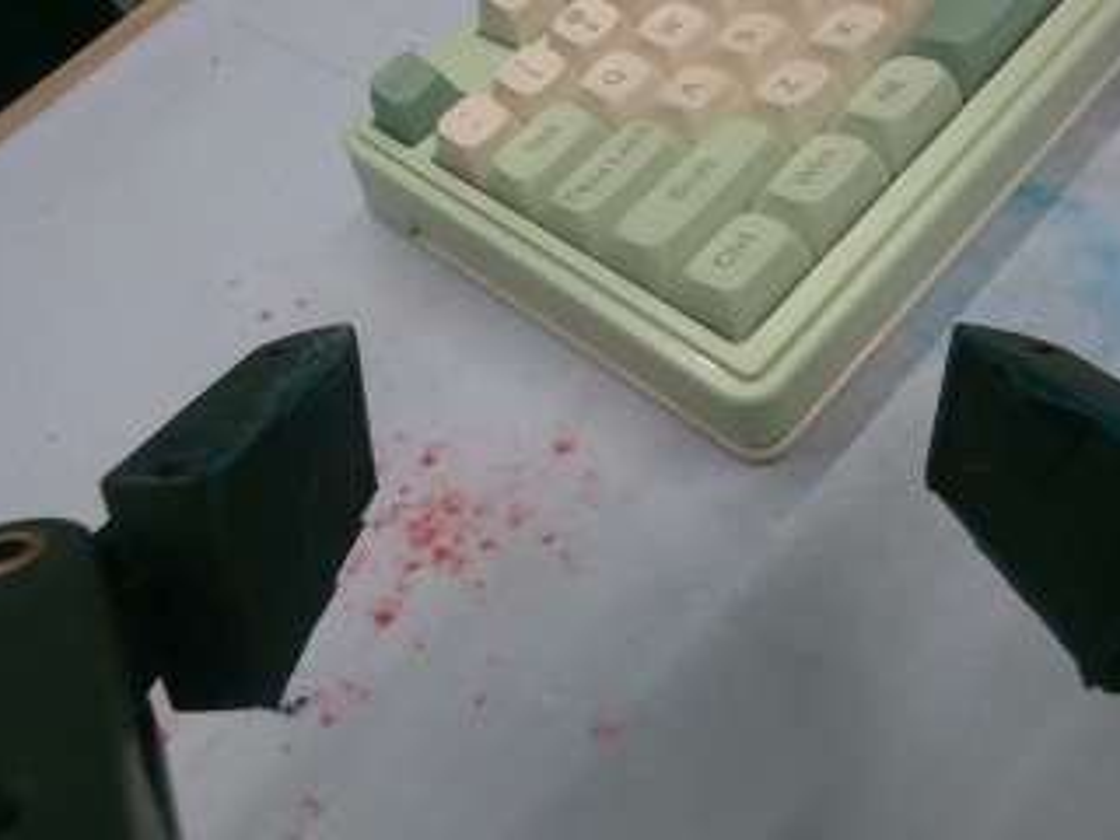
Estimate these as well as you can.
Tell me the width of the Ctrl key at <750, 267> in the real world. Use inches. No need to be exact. Approximately 1 inch.
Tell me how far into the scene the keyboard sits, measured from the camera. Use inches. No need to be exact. Approximately 6 inches.
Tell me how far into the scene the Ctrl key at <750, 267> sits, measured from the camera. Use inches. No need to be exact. Approximately 5 inches.
